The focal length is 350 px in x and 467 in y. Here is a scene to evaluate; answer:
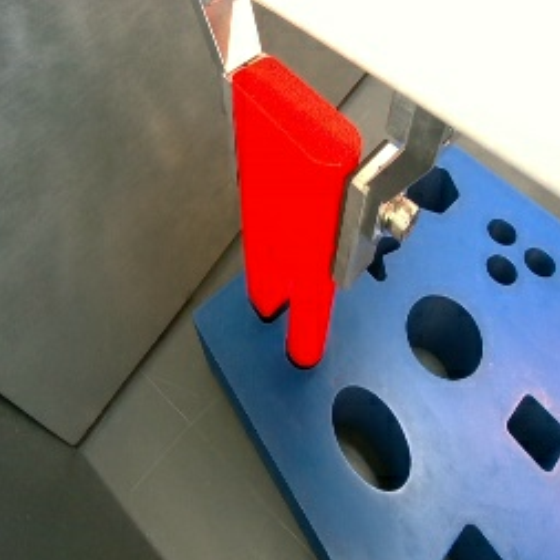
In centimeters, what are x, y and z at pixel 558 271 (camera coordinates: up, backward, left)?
(0.4, -22.2, -17.8)

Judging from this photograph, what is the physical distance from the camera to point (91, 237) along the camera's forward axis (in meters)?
0.237

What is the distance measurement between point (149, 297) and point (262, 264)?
127 mm

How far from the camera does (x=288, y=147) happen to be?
11.6 centimetres

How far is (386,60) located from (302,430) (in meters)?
0.143

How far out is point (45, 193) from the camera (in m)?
0.222

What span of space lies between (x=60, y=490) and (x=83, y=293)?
94 millimetres

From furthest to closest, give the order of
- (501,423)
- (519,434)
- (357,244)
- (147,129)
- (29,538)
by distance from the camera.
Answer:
(147,129) → (519,434) → (501,423) → (29,538) → (357,244)

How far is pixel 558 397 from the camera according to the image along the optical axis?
185mm

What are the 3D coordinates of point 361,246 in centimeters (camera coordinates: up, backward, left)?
(0.9, -12.0, -2.8)

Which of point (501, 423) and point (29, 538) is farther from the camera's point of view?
point (501, 423)

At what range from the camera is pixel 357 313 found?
213 millimetres

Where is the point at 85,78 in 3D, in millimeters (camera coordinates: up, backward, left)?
(105, -238, 136)

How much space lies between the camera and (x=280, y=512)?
20.8 cm

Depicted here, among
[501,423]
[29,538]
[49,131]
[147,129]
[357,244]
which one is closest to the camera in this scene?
[357,244]

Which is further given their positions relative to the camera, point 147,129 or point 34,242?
point 147,129

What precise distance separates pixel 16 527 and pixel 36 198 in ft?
0.487

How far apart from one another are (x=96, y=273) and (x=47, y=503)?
112 mm

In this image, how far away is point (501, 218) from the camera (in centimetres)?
24.5

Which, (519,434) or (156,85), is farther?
(156,85)

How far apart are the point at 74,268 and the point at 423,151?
0.224 metres

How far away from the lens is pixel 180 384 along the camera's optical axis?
0.820 ft

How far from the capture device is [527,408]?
7.50 inches
